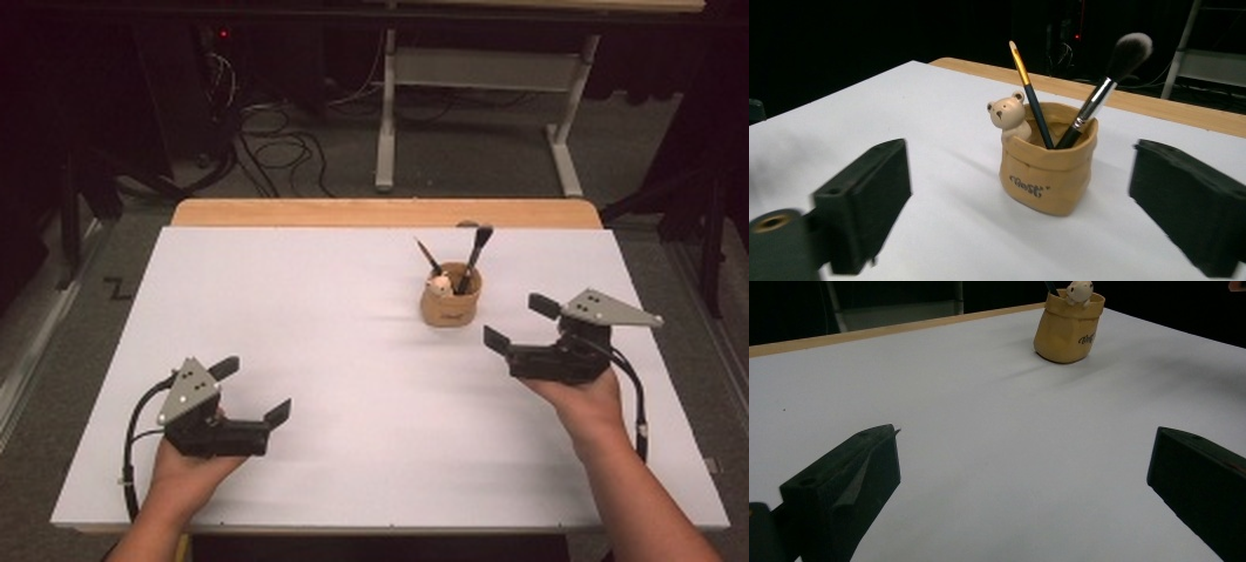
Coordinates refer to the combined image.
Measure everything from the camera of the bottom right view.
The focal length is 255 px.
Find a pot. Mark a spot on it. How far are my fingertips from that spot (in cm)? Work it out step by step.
Where the fingertips would meet: at (1019, 438), depth ≈ 11.4 cm
Pot: at (1068, 328), depth ≈ 31.1 cm
Ahead = object depth − fingertip depth = 31.1 − 11.4 = 19.7 cm
Right of the fingertips ≈ 7.7 cm
Down from the fingertips ≈ -12.2 cm
Distance = √(ahead² + right² + down²) = √(19.7² + 7.7² + (-12.2)²) = 24.4 cm
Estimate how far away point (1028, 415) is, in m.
0.249
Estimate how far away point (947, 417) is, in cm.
23.8
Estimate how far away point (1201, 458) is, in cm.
6.9
